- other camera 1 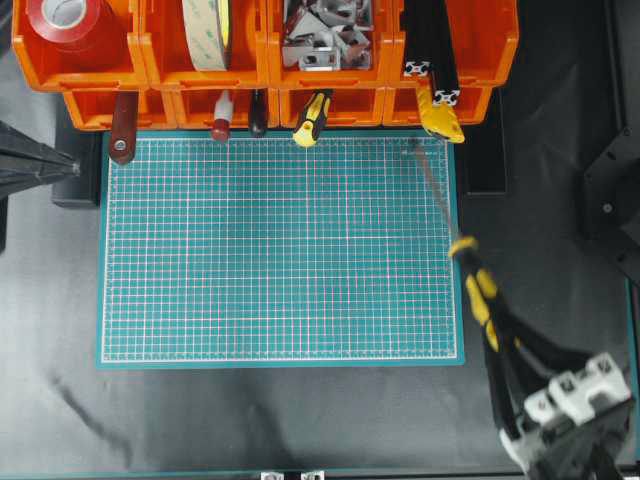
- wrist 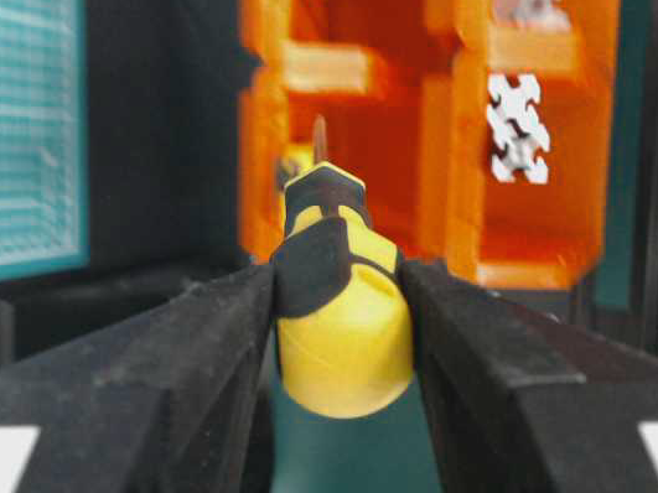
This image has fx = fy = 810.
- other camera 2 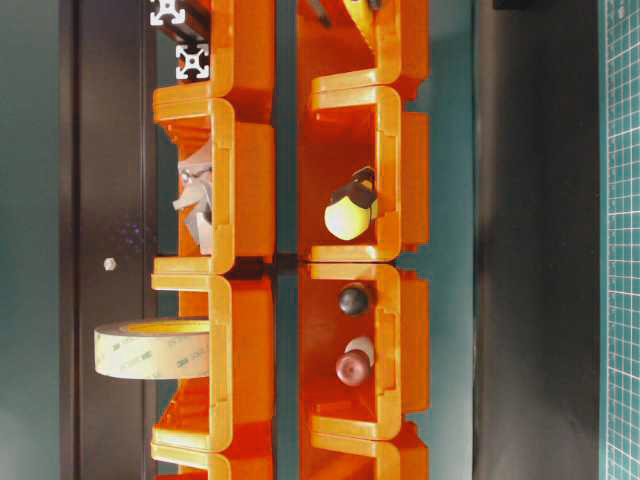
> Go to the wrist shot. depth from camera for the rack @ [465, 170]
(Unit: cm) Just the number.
36.4
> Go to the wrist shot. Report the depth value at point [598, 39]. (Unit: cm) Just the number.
43.7
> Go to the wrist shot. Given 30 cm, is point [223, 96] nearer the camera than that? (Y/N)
N
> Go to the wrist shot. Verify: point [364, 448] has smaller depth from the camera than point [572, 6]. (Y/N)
N
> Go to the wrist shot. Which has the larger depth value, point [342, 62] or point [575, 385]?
point [342, 62]
